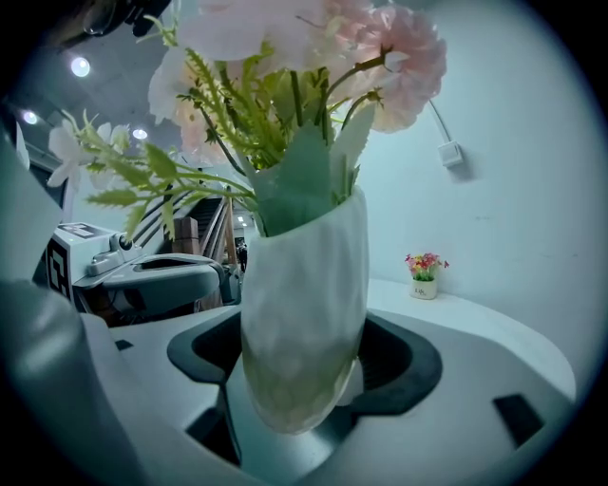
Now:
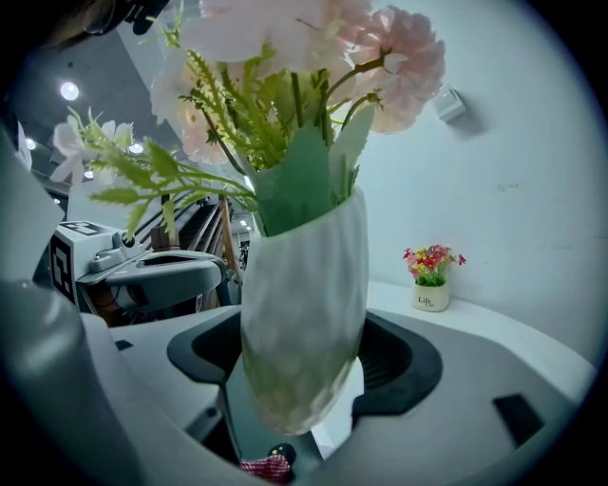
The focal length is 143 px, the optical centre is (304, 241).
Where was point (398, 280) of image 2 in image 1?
[398, 278]
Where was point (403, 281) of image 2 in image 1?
[402, 279]
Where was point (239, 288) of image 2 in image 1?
[239, 287]
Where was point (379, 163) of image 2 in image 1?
[391, 187]
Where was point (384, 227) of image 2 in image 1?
[389, 236]
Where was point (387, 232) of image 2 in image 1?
[391, 240]
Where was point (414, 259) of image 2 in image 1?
[413, 262]
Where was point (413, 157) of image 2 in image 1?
[418, 187]
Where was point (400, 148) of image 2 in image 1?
[409, 178]
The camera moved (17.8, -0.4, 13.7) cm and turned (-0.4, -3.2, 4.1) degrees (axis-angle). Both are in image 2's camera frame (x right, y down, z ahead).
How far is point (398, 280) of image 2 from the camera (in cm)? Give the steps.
Match in image 1: (398, 278)
Lens distortion: too large to triangulate
Depth ≈ 56.4 cm
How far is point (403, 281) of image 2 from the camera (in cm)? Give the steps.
Match in image 1: (402, 279)
Lens distortion: too large to triangulate
Depth ≈ 53.9 cm
